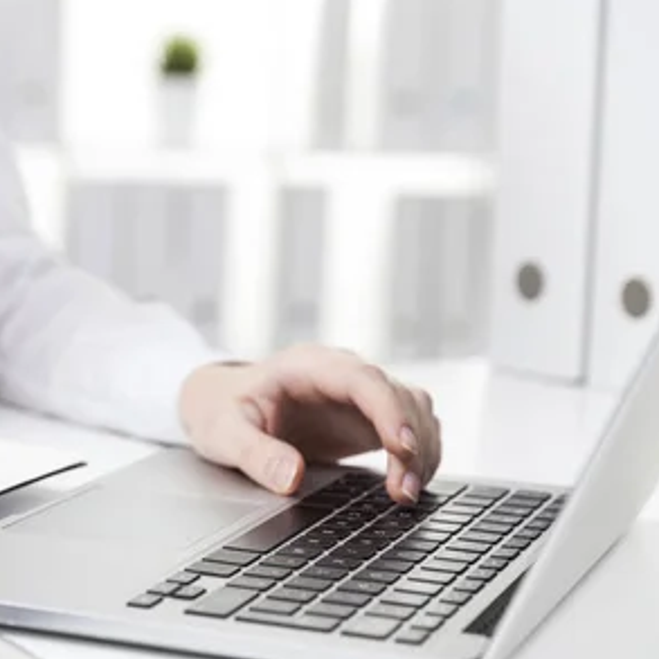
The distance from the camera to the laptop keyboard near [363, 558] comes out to 38.9 inches.
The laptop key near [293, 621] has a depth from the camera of 35.5 inches.
